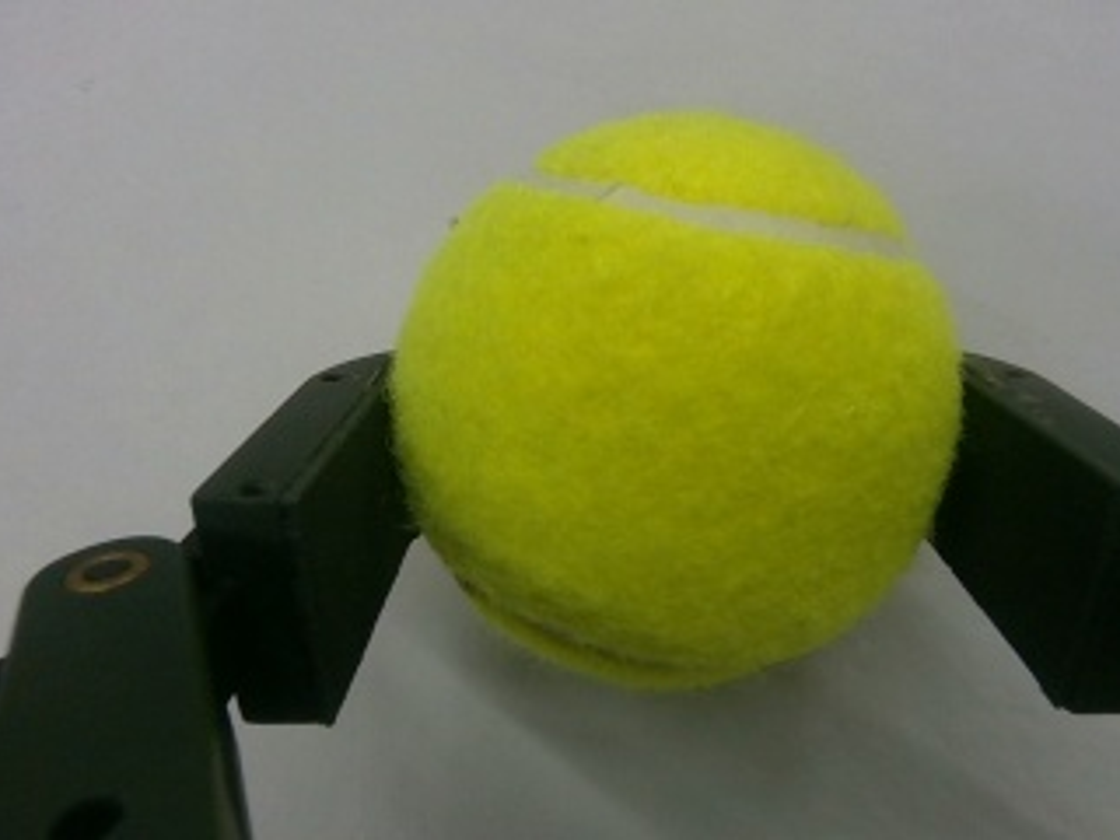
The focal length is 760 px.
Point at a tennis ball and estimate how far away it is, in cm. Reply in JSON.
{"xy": [677, 393], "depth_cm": 7.0}
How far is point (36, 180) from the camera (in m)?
0.165
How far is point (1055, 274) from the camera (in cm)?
14.1
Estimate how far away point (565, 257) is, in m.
0.073
